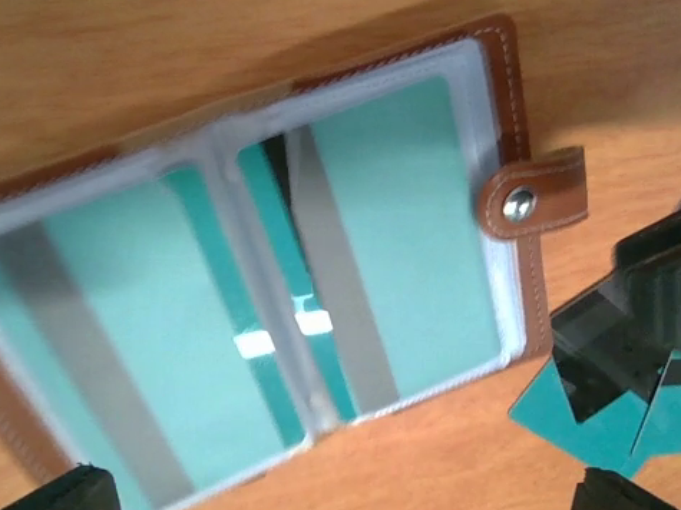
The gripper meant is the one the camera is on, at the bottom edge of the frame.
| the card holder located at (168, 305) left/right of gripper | left |
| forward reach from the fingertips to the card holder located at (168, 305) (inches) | 2 |
